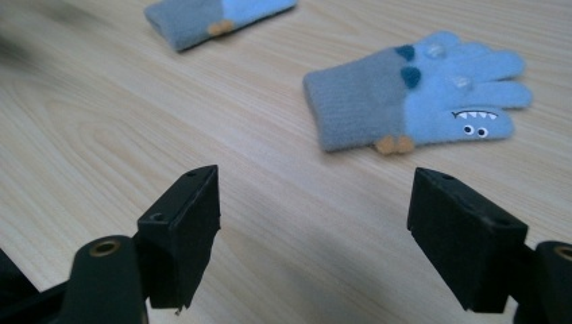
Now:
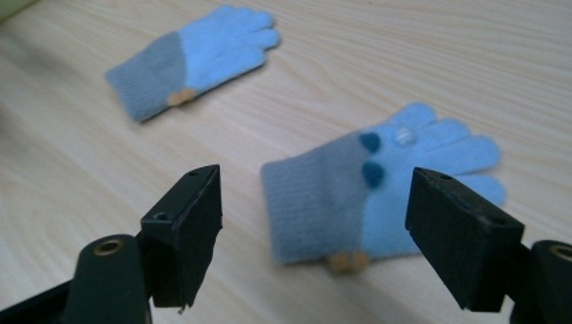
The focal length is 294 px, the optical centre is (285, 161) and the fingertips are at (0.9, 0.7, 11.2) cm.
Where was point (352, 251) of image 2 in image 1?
[397, 136]
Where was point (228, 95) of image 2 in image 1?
[263, 30]
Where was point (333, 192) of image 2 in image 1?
[374, 93]
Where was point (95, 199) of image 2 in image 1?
[139, 111]
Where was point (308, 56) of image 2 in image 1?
[335, 1]
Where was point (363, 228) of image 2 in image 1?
[405, 119]
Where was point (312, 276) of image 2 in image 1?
[360, 164]
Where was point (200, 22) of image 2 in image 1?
out of view
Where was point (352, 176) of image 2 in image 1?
[390, 80]
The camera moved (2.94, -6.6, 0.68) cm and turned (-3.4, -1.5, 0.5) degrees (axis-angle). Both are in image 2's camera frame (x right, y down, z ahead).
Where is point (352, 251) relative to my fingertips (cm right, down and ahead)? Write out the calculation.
In image 1: (397, 136)
Lens distortion: small
Without the rotation = (397, 136) rotated by (3.4, 1.5, -0.5) degrees = (406, 117)
Parallax in y = 117 - 251 = -134 px
Pixels from centre = 117 - 161 = -44 px
Depth = (focal length * move down - pixels from centre * move ahead) / parallax = (294 * (-6.6) - (-44) * 0.68) / (-134) = (-1940.4 - (-29.92)) / (-134) = -1910.48 / (-134) = 14.3 cm
Right of the camera = (x - centre x) * depth / focal length = (352 - 285) * 14.3 / 294 = 3.3 cm
Down from the camera = (y - centre y) * depth / focal length = (251 - 161) * 14.3 / 294 = 4.4 cm
From the fingertips = (right, down, depth) - fingertips = (3.3, 4.4, 14.3) - (0.9, 0.7, 11.2) = (2.4, 3.7, 3.1) cm
Between the fingers? no
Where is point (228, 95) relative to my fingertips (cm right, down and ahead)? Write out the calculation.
In image 1: (263, 30)
Lens distortion: small
Without the rotation = (263, 30) rotated by (3.4, 1.5, -0.5) degrees = (269, 9)
Parallax in y = 9 - 95 = -86 px
Pixels from centre = 9 - 161 = -152 px
Depth = (focal length * move down - pixels from centre * move ahead) / parallax = (294 * (-6.6) - (-152) * 0.68) / (-86) = (-1940.4 - (-103.36)) / (-86) = -1837.04 / (-86) = 21.4 cm
Right of the camera = (x - centre x) * depth / focal length = (228 - 285) * 21.4 / 294 = -4.1 cm
Down from the camera = (y - centre y) * depth / focal length = (95 - 161) * 21.4 / 294 = -4.8 cm
From the fingertips = (right, down, depth) - fingertips = (-4.1, -4.8, 21.4) - (0.9, 0.7, 11.2) = (-5.0, -5.5, 10.2) cm
Between the fingers? no
